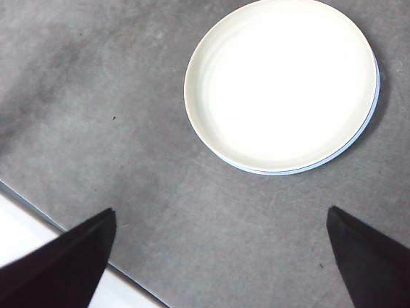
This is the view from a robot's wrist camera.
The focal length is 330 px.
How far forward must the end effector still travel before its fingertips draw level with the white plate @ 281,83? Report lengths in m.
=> 0.271 metres
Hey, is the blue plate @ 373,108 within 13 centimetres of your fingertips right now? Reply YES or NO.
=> NO
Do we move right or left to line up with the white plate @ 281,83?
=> Right
